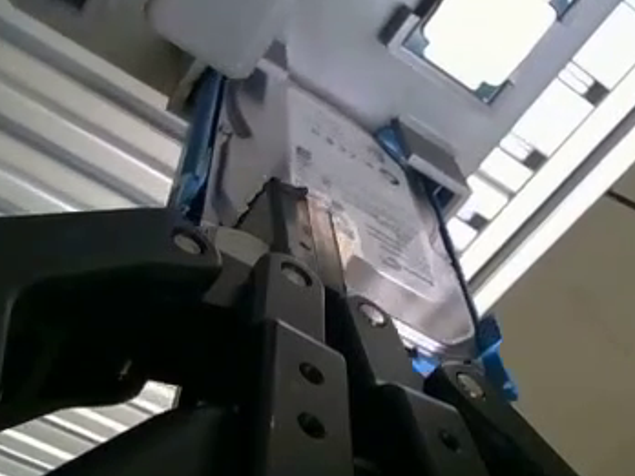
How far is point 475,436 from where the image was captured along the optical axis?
0.112 metres

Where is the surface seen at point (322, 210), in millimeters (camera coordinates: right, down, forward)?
(1, -6, 160)

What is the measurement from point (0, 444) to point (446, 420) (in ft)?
1.297

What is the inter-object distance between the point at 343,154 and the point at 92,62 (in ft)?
0.392

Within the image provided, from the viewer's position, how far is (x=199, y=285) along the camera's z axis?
110 millimetres

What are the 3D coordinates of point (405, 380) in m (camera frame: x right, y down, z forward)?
(0.014, 0.022, 0.114)

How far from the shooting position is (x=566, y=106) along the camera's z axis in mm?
335

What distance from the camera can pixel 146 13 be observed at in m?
0.162

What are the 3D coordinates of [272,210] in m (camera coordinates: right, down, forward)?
(-0.009, -0.006, 0.150)

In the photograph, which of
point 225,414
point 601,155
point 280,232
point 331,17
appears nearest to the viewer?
point 225,414

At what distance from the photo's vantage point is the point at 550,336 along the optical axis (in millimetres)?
1486

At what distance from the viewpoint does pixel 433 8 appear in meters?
0.289

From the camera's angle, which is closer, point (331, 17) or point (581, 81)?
point (331, 17)

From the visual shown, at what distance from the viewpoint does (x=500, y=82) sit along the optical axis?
0.999ft

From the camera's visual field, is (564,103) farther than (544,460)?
Yes

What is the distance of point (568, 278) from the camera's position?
1.407 m

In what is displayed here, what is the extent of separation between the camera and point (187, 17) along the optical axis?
6.37 inches

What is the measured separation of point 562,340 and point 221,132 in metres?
1.393

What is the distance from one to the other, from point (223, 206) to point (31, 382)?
10.5cm

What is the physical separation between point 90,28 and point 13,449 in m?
0.267

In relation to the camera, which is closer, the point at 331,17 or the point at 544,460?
the point at 544,460

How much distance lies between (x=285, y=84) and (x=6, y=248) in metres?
0.217

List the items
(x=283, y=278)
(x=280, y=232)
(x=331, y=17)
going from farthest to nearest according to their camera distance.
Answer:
1. (x=331, y=17)
2. (x=280, y=232)
3. (x=283, y=278)
